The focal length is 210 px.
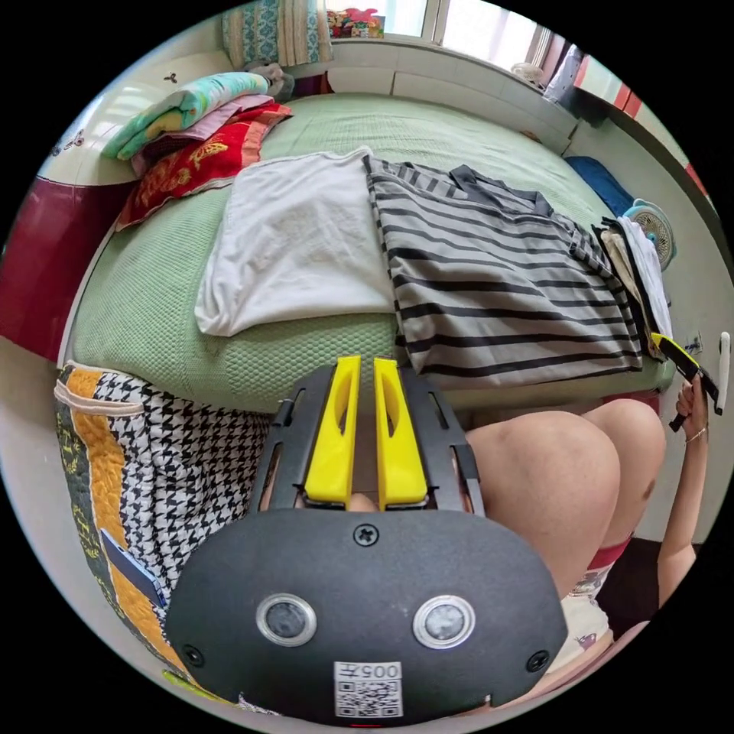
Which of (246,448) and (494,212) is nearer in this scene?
(494,212)

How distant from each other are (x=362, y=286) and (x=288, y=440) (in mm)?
206

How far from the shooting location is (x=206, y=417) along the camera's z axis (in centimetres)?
31.2

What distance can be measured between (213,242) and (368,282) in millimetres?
266

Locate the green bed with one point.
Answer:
(152, 329)

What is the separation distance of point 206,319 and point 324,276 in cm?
15.0

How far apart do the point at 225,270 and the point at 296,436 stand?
25.0 cm

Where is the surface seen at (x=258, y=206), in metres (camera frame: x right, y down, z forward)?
(-0.170, -0.256, 0.245)

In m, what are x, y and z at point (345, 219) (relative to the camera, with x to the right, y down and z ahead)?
(-0.030, -0.197, 0.237)

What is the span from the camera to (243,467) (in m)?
0.404

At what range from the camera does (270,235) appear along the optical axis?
228 mm

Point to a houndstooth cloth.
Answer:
[176, 474]

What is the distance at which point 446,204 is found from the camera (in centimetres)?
26.8

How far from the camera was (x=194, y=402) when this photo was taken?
0.288 m

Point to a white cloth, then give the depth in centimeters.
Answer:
(299, 237), 23.7 centimeters

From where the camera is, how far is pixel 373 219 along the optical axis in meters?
0.237

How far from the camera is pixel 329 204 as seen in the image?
0.234 meters

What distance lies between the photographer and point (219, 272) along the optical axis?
0.687 feet

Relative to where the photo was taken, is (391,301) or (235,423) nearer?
(391,301)

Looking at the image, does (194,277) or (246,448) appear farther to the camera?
(246,448)
